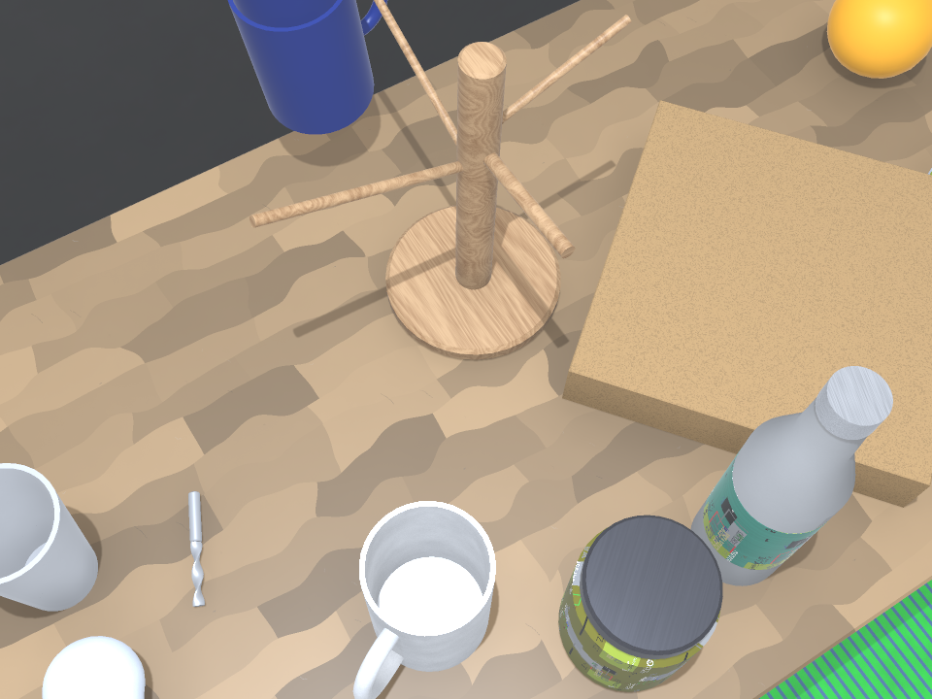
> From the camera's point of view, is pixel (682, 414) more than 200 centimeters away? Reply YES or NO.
NO
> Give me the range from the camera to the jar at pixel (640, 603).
Approximately 55.7 centimeters.
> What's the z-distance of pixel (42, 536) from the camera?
That's 66.6 centimeters.
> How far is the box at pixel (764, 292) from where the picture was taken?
Maybe 71.6 centimeters.
